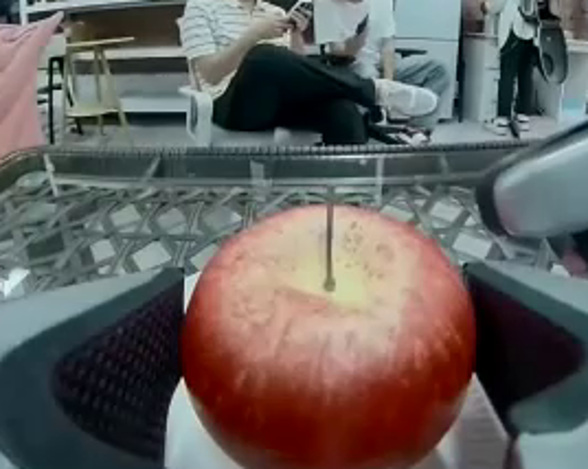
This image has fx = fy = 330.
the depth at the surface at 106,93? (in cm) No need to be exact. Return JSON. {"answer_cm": 213}
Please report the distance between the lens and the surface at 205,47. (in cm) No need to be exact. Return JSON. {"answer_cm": 112}
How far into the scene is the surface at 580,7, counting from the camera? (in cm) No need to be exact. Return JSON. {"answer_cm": 220}
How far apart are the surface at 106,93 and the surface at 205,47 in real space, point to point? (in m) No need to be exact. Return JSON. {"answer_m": 1.47}
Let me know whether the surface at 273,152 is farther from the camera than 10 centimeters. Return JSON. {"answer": true}
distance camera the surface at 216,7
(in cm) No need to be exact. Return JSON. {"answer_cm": 109}
